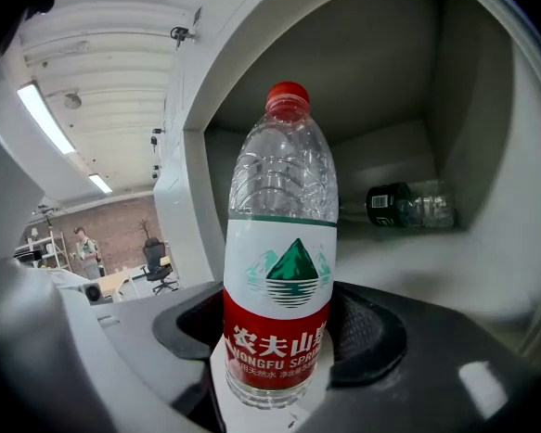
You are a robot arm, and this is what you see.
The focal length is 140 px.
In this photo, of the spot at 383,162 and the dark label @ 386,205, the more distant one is the spot at 383,162.
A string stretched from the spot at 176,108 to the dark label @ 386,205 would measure 15.8in.
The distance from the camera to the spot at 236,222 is 2.9in.
